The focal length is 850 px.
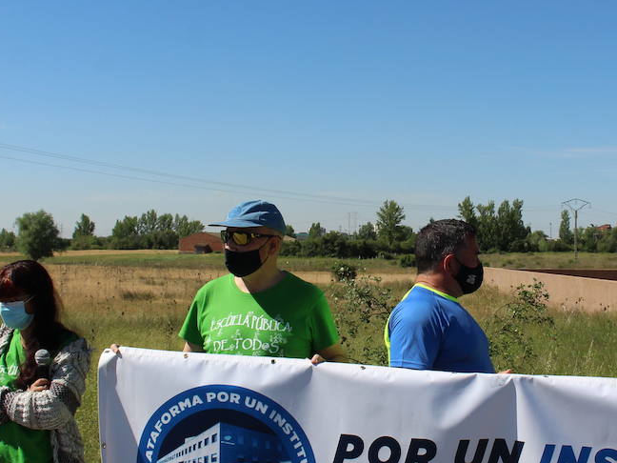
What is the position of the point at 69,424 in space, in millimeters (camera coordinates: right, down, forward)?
(-963, 787, 3652)

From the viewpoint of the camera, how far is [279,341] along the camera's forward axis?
3.75 meters

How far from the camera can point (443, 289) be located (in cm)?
350

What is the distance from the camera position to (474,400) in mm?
3187

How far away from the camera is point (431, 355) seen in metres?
3.37

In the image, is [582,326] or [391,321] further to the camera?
[582,326]

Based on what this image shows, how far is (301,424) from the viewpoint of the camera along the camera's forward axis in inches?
134

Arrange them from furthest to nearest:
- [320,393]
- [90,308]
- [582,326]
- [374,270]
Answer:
[374,270]
[90,308]
[582,326]
[320,393]

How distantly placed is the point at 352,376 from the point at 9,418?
1.42 meters

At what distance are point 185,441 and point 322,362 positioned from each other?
2.16 ft

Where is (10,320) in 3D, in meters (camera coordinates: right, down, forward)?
(-1.22, 0.37, 3.72)

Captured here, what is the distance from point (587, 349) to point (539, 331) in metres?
2.29

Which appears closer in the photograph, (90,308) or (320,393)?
(320,393)

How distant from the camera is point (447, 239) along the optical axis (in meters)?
3.50

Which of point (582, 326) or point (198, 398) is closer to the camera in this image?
point (198, 398)

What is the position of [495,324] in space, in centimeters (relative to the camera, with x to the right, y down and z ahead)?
(319, 159, 1425)

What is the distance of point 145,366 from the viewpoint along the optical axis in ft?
11.9

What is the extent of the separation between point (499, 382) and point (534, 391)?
14 cm

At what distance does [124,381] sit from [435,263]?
1.37m

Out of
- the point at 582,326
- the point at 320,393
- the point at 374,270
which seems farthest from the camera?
the point at 374,270

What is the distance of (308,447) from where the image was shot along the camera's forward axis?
340cm

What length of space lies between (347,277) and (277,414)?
21.1ft

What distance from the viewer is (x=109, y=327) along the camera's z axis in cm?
1865
